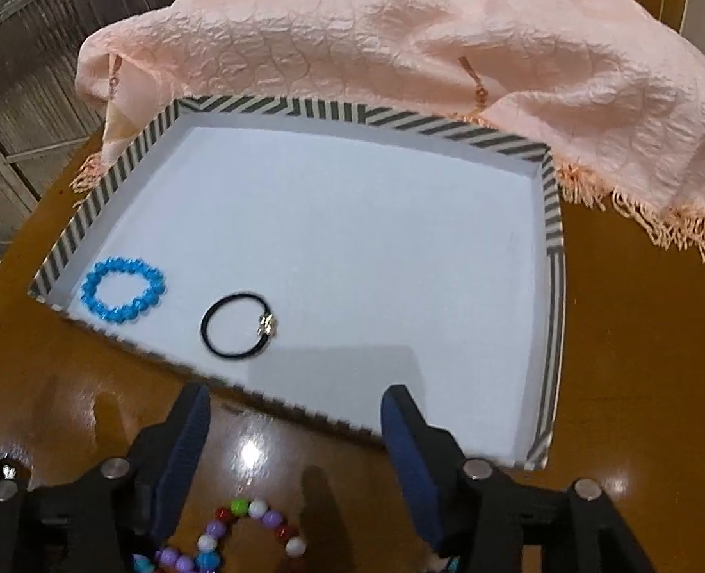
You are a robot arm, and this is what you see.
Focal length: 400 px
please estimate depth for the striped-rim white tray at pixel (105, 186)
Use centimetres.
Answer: 26.2cm
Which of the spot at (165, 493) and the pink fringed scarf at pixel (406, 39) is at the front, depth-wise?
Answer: the spot at (165, 493)
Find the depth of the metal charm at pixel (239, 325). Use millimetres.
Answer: 227mm
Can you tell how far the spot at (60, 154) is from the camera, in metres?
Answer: 0.831m
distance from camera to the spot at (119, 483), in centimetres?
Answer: 6.3cm
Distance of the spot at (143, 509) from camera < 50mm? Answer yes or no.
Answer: no
